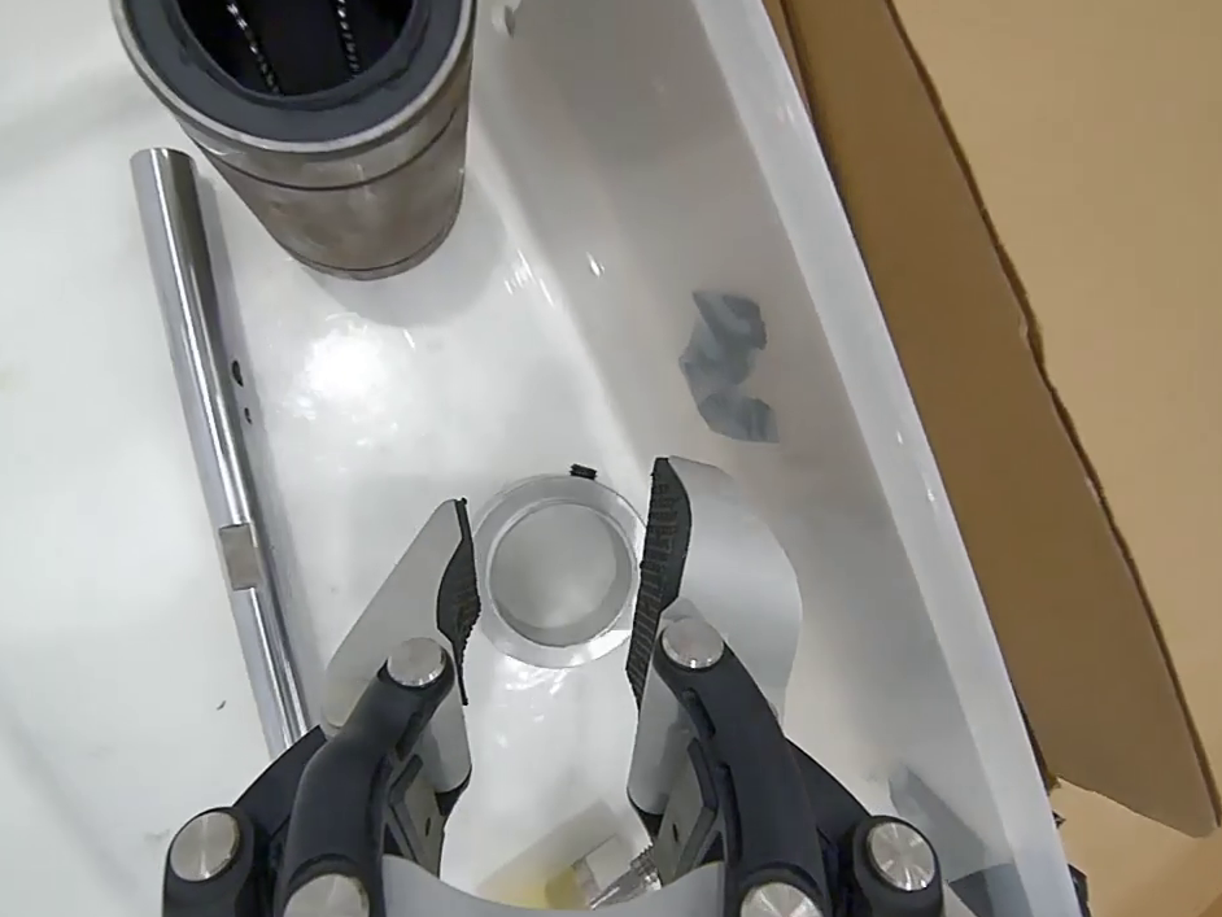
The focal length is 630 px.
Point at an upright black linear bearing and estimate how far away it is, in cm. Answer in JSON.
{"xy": [308, 66], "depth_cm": 11.3}
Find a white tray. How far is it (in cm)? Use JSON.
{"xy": [825, 352], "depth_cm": 8.4}
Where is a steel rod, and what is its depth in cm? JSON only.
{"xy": [208, 404], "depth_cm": 15.0}
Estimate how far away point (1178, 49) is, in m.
0.130
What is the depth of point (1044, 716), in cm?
11.6
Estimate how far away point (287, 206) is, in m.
0.109
